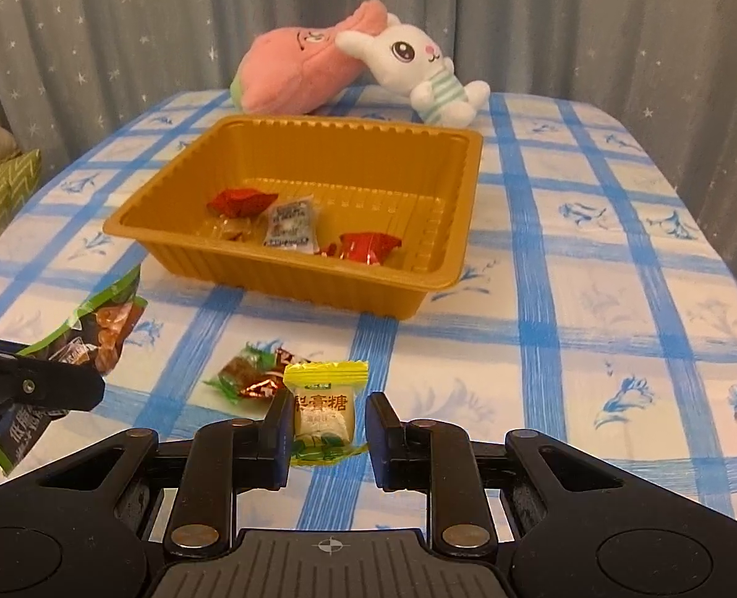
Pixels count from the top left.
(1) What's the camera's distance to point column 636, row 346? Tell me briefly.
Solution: From where the picture was taken, point column 636, row 346 is about 296 millimetres away.
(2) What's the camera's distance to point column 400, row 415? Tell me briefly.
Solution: From where the picture was taken, point column 400, row 415 is about 267 millimetres away.
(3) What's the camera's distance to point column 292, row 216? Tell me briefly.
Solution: From where the picture was taken, point column 292, row 216 is about 372 millimetres away.
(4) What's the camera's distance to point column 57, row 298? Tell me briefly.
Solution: From where the picture was taken, point column 57, row 298 is about 346 millimetres away.
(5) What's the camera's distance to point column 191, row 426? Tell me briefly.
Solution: From where the picture was taken, point column 191, row 426 is about 259 millimetres away.
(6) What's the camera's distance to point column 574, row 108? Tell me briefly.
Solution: From where the picture was taken, point column 574, row 108 is about 655 millimetres away.
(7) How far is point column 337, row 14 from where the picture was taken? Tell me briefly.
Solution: Point column 337, row 14 appears at a camera distance of 751 millimetres.
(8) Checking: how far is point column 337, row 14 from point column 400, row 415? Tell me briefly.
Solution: Between point column 337, row 14 and point column 400, row 415, the distance is 776 millimetres.
